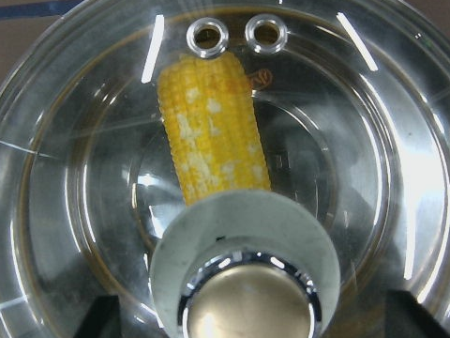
For alignment with the lid at [381, 132], the direction of travel is right.
The Euclidean distance from the gripper fingertips to the corn is 10.2 cm.
The TCP, moving up or down in the tool frame to center on the lid at [381, 132], needs to go 5.7 cm up.
